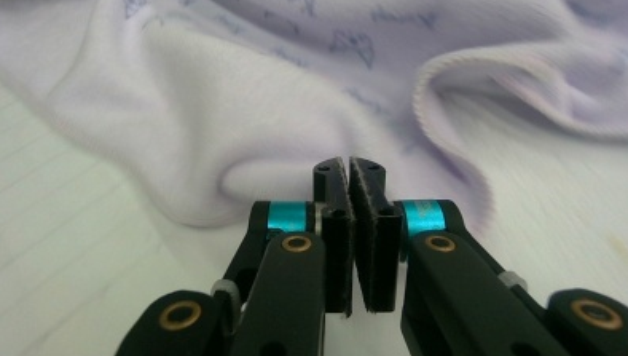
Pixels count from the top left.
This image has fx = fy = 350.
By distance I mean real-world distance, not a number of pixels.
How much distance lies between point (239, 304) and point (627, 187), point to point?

16 centimeters

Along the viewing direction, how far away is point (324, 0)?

19 centimeters

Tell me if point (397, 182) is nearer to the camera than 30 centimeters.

yes

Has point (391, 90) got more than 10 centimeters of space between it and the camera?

yes

